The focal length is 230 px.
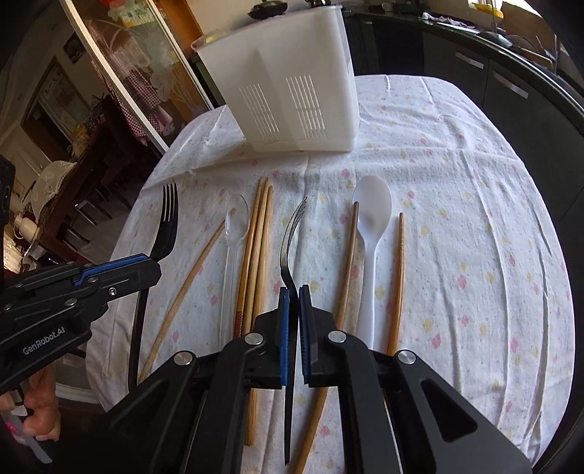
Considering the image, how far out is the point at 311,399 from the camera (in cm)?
12.4

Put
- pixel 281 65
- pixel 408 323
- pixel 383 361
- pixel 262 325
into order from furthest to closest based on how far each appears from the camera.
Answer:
pixel 281 65
pixel 408 323
pixel 262 325
pixel 383 361

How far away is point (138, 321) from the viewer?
125mm

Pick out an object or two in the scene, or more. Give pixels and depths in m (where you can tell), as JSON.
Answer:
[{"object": "clear spoon", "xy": [235, 218]}, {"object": "flowered tablecloth", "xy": [456, 218], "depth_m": 0.154}, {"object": "white spoon", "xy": [372, 218], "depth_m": 0.176}]

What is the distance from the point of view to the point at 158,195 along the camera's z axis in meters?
0.306

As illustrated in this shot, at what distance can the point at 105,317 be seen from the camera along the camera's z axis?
21.5 cm

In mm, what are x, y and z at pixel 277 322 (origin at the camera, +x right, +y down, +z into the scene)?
(-6, 35, 93)

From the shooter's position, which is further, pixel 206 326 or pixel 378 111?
pixel 378 111

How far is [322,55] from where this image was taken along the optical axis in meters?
0.134

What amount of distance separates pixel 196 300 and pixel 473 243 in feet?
0.812

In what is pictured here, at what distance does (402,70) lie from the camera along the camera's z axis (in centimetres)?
82.1

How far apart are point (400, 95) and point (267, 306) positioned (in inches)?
13.96

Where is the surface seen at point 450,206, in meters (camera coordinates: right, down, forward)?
(0.142, -0.030, 0.161)

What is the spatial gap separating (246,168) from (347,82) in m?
0.154

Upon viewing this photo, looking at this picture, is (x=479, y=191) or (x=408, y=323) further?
(x=479, y=191)

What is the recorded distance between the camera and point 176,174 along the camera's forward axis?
303 millimetres

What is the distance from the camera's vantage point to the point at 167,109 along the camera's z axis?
3.308 feet

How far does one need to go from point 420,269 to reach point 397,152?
5.14 inches
